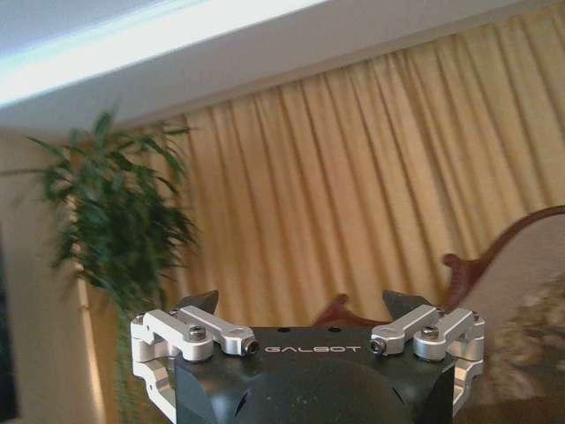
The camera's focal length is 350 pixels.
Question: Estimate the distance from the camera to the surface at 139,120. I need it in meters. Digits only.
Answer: 2.5

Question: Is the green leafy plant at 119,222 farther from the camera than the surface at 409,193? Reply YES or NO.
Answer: NO

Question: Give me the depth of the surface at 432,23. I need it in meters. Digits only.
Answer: 2.1

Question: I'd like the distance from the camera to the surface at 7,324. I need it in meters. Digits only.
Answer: 1.7

